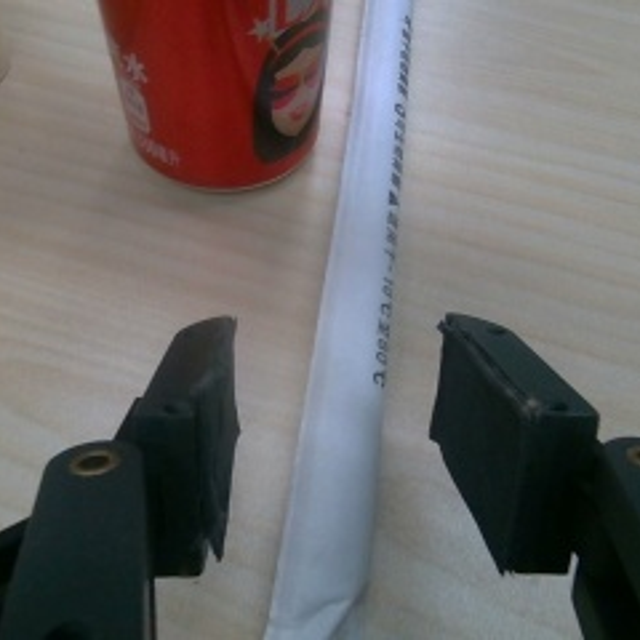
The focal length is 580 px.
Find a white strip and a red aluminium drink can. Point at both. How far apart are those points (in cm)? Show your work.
White strip: pixel (326, 542), depth ≈ 11.5 cm
Red aluminium drink can: pixel (217, 60), depth ≈ 12.6 cm
Gap in the image plane ≈ 10.3 cm
Depth gap = 12.6 - 11.5 = 1.1 cm
Distance = √(gap in the image plane² + depth gap²) = √(10.3² + 1.1²) = 10.4 cm
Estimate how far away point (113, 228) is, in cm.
15.9
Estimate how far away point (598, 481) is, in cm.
6.6
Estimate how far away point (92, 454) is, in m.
0.067
